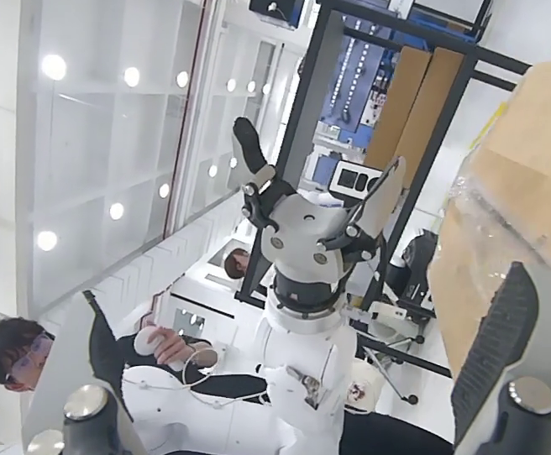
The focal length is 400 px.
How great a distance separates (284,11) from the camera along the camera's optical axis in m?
4.243

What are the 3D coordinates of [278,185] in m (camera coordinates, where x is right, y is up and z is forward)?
(0.002, 0.029, 0.328)

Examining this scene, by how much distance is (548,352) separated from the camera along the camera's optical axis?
7.1 cm

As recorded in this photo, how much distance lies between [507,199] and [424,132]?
0.658m

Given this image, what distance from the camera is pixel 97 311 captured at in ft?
0.366

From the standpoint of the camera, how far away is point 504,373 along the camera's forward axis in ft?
0.236

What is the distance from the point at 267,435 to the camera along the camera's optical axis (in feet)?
2.063

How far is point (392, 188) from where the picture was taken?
27.6 centimetres

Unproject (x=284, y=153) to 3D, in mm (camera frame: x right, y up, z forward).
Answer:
(20, 164, 986)

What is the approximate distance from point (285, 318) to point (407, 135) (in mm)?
668

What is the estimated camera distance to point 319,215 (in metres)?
0.320

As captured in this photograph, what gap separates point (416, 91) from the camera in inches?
34.85

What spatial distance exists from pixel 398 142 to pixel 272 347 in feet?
2.171

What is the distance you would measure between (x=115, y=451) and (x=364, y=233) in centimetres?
24.0

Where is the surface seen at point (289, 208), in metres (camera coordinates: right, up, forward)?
(0.011, 0.011, 0.328)

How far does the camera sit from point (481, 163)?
1.248 ft
